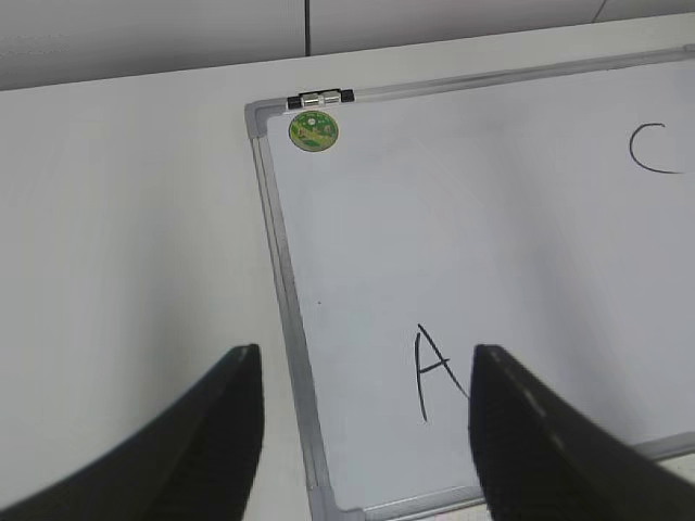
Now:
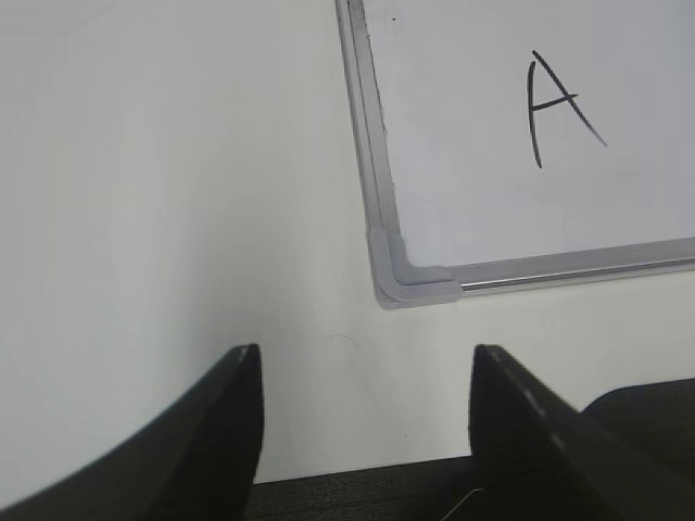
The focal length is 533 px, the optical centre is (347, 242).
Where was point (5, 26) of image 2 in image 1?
[9, 316]
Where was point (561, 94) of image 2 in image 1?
[439, 359]
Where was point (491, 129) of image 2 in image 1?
[391, 391]
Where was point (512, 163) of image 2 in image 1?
[406, 418]
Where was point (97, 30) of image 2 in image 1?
[87, 317]
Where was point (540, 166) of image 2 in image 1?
[425, 420]
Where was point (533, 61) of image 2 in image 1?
[419, 332]
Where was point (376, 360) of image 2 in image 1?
out of view
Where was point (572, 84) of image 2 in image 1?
[445, 350]
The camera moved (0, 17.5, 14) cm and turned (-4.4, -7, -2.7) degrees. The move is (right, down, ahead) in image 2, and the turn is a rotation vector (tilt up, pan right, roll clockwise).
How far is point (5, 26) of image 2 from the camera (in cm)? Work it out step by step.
Same point in image 1: (9, 316)
Lens distortion: small
Corrected for the turn = (9, 316) rotated by (4.4, 7, 2.7) degrees = (94, 258)
Parallax in y = 258 - 26 = 232 px
Pixels from centre = 258 - 242 = 16 px
Depth = (focal length * move down - pixels from centre * move ahead) / parallax = (533 * 17.5 - 16 * 14) / 232 = (9327.5 - 224) / 232 = 9103.5 / 232 = 39.2 cm
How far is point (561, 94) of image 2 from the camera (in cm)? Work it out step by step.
Same point in image 1: (439, 359)
Lens distortion: small
Corrected for the turn = (439, 359) rotated by (4.4, 7, 2.7) degrees = (501, 325)
Parallax in y = 325 - 94 = 231 px
Pixels from centre = 325 - 242 = 83 px
Depth = (focal length * move down - pixels from centre * move ahead) / parallax = (533 * 17.5 - 83 * 14) / 231 = (9327.5 - 1162) / 231 = 8165.5 / 231 = 35.3 cm
